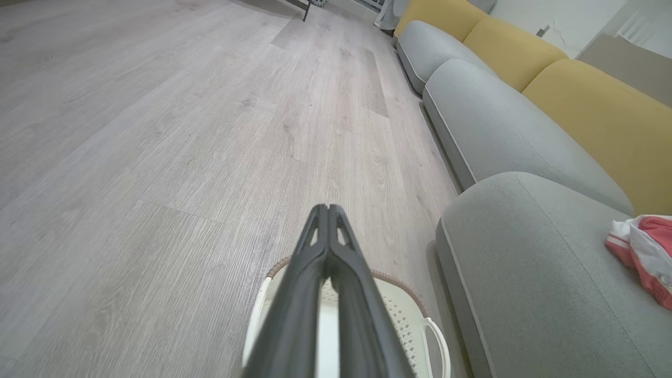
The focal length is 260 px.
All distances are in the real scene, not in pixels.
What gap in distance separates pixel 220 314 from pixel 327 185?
45.1 centimetres

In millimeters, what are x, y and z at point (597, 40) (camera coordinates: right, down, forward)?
(1698, -900, 1541)

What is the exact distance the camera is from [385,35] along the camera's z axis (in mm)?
2922

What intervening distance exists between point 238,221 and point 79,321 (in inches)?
12.01

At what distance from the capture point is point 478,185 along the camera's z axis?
2.130 ft

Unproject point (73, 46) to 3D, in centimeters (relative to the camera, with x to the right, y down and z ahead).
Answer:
(-83.2, -42.6, 77.4)

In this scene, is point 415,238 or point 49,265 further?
point 415,238

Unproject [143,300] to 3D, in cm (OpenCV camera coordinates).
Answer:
(-32.0, 20.3, 41.9)

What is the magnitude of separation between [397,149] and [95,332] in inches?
42.37

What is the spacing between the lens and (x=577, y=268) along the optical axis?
1.333 feet

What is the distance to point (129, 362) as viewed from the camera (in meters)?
0.359

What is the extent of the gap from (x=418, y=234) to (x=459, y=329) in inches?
10.89

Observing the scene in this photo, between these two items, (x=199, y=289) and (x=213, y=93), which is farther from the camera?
(x=213, y=93)

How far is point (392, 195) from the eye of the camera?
0.899m

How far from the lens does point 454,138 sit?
120.4cm

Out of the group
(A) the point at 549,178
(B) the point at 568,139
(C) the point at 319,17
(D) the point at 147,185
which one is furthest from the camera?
(C) the point at 319,17

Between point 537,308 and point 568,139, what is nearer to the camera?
point 537,308

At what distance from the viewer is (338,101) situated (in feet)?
4.108

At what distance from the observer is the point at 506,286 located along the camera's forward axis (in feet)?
1.574

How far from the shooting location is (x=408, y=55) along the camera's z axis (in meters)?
2.067

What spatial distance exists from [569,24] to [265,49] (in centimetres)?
216.1

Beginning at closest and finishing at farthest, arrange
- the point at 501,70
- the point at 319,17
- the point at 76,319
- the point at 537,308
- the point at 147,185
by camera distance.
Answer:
the point at 76,319 < the point at 537,308 < the point at 147,185 < the point at 501,70 < the point at 319,17

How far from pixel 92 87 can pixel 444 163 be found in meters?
1.347
